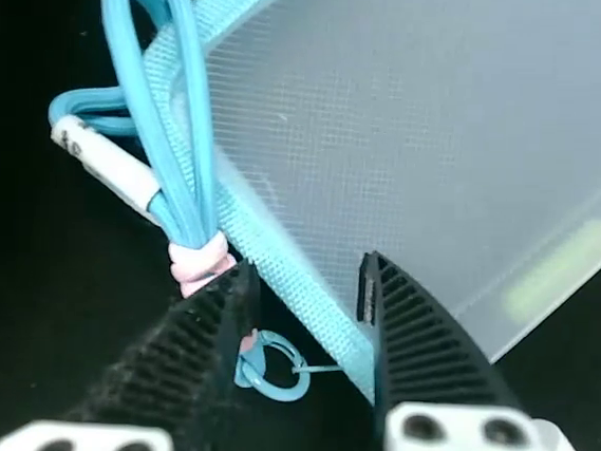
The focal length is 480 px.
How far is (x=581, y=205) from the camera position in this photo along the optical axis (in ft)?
0.53

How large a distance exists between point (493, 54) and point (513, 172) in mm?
39

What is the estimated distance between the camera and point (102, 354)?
149mm

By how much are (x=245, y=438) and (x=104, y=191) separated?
0.09m

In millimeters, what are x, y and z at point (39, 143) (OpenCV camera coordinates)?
(-78, -25, 143)

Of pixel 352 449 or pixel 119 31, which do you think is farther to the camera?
pixel 352 449

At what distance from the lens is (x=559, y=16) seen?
158 mm

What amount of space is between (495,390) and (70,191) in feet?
0.41

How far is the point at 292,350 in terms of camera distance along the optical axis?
0.15m

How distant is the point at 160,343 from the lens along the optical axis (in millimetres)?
98

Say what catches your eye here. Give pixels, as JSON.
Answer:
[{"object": "small blue ring", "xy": [268, 373]}]

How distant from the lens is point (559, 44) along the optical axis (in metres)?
0.16

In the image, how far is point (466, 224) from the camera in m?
0.16

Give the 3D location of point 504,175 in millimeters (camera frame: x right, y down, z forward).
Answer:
(67, -16, 158)

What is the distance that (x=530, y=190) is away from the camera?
0.16 meters

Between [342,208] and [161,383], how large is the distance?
0.272ft
